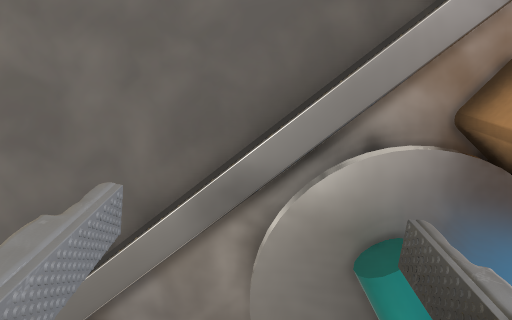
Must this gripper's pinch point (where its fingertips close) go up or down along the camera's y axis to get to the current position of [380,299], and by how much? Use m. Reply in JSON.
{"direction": "down", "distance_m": 0.050}

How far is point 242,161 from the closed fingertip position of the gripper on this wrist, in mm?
91

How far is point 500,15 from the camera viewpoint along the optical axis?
30.5cm

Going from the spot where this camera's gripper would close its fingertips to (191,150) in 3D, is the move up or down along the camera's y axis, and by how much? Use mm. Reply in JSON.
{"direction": "up", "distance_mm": 37}

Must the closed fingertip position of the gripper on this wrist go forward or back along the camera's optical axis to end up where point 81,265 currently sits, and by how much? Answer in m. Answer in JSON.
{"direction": "back", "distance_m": 0.049}

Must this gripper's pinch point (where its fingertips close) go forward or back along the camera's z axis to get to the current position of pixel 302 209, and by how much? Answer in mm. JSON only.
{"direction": "forward", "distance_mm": 87}

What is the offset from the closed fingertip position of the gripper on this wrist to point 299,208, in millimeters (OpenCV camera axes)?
(25, 1, 87)

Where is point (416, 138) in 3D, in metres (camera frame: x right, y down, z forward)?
(0.116, -0.016, 0.325)

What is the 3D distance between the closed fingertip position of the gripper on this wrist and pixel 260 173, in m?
0.09

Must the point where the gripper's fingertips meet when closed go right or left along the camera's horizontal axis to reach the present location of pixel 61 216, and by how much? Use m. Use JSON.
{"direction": "left", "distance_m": 0.071}

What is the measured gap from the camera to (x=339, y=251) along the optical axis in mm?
295

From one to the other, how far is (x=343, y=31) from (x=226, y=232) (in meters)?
0.17

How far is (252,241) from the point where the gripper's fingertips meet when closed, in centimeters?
14.1

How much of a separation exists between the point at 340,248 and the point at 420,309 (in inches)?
2.38

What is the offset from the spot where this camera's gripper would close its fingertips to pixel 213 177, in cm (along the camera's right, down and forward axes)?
(-3.1, -1.9, 9.1)

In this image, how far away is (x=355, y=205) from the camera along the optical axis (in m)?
0.29

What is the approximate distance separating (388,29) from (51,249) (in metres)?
0.25

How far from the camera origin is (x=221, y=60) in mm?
302

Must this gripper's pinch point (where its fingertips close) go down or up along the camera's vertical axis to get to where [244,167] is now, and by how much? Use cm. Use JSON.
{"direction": "up", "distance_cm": 2.5}

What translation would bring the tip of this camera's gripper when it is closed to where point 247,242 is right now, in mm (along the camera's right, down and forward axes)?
(-10, 33, 138)
